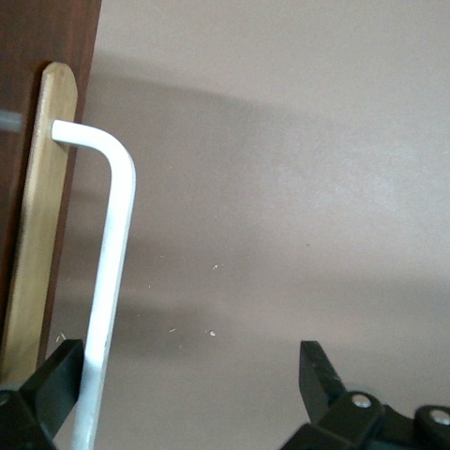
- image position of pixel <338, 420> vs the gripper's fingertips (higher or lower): lower
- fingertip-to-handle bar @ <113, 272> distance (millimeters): 65
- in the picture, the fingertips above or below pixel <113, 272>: below
